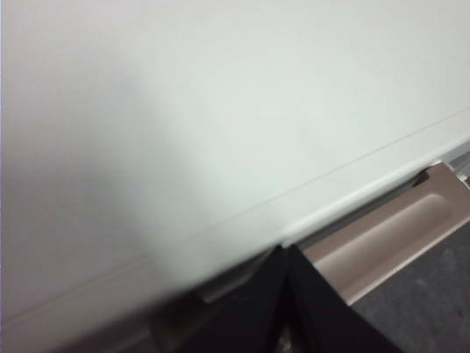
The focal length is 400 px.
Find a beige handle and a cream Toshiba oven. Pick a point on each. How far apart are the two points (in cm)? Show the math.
Beige handle: pixel (394, 234), depth ≈ 14.7 cm
Cream Toshiba oven: pixel (263, 81), depth ≈ 15.5 cm
Difference across the image ≈ 7.6 cm
Depth difference = 15.5 - 14.7 = 0.8 cm
Straight-line distance = √(difference across the image² + depth difference²) = √(7.6² + 0.8²) = 7.6 cm
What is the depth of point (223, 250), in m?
0.12
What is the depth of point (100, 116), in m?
0.13
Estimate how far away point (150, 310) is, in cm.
10.8
